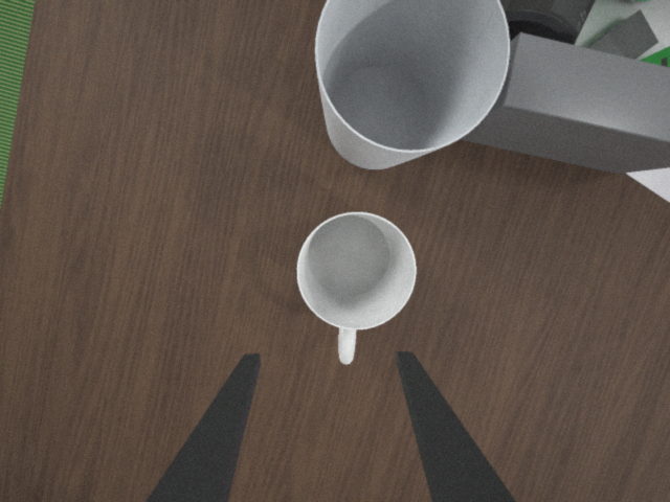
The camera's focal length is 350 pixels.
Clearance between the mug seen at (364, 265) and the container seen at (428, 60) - 1.4in
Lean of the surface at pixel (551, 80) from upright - 90°
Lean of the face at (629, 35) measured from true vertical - 90°
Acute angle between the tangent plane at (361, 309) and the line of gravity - 2°
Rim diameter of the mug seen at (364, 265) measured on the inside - 3.2in
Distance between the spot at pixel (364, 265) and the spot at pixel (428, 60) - 6.9in
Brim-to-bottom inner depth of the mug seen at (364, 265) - 3.3in
